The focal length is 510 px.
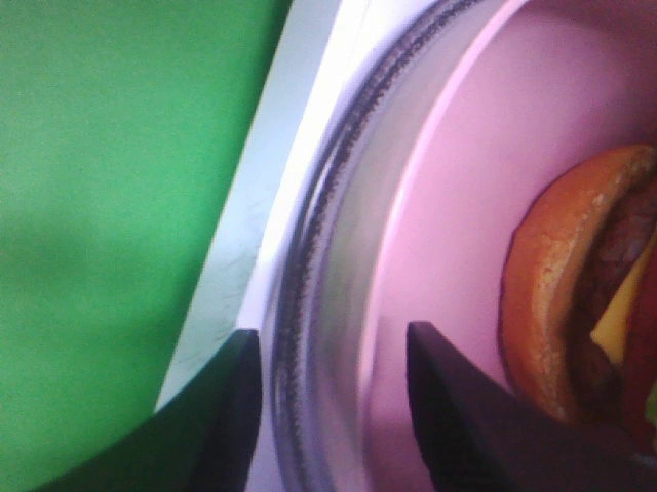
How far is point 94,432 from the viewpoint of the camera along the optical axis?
6.71 inches

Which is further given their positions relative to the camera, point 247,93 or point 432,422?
point 247,93

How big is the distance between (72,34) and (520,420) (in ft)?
0.470

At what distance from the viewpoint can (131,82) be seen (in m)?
0.154

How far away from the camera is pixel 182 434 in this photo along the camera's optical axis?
0.239 feet

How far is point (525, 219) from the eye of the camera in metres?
0.195

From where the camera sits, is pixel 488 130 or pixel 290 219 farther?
pixel 488 130

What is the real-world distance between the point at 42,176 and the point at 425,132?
10.7 centimetres

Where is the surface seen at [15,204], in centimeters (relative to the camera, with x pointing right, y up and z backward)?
(-8.5, 0.6, -14.2)

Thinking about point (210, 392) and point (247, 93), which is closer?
point (210, 392)

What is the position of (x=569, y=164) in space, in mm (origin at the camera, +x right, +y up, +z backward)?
(90, 24, -194)

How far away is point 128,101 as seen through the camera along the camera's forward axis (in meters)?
0.155

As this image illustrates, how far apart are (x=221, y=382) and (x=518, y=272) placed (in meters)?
0.132

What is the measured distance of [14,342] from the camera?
14.9cm

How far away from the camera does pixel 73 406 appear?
0.164 metres

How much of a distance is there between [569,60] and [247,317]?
0.132 m

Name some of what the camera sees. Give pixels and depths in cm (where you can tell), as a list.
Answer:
- plate (462, 205)
- glass turntable (339, 227)
- burger (559, 309): 18.0 cm

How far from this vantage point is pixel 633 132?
188 millimetres
